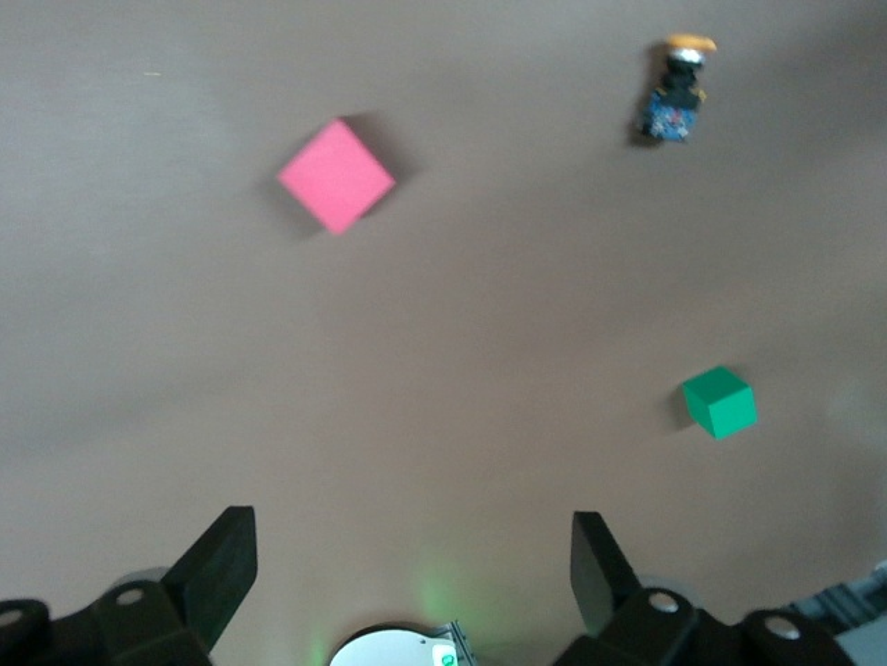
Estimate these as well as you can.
Which horizontal direction does the pink cube at (x=337, y=179) take toward the green cube at (x=718, y=396) in this image, right or left?
right

Is the green cube at (x=718, y=396) too wide for a 12 cm grip?
no

In the image, to move the pink cube at (x=337, y=179) to the green cube at (x=718, y=396), is the direction down or up?
down

Is the measured width of the pink cube at (x=337, y=179) below 3 cm?
no

